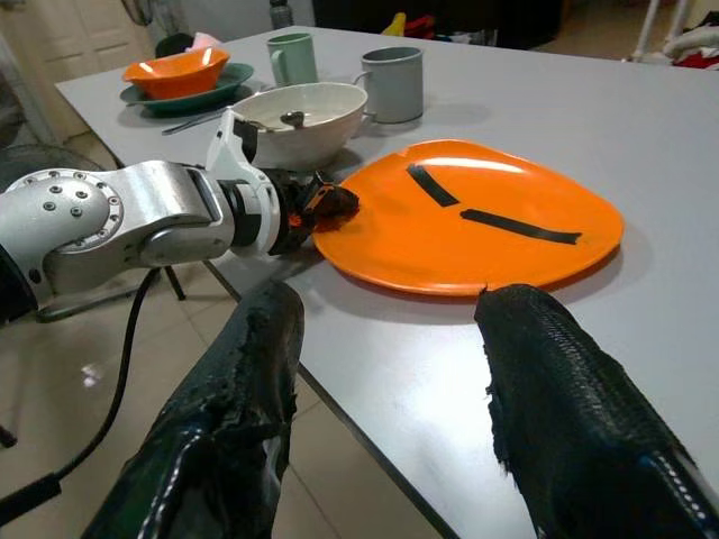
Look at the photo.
Q1. For my depth test, please say which of the spot at pixel column 227, row 344 and the spot at pixel column 621, row 219 is the farther object.
A1. spot at pixel column 621, row 219

Q2. Where along the depth axis is the spot at pixel column 436, row 472, counting from the camera, in cm? Digits only.
A2. 21.0

Q3. Distance of the spot at pixel column 409, row 475 from the lens, in cm? Digits only.
A3. 21.1

Q4. Estimate the camera's range to the spot at pixel column 552, row 353. (in cm) Digits only.
A4. 7.1

Q5. From this vantage point, how far off is the spot at pixel column 571, row 246, in cm? Digits only.
A5. 31.7

Q6. Depth estimate for the spot at pixel column 387, row 203, please. (in cm) Digits only.
A6. 40.1

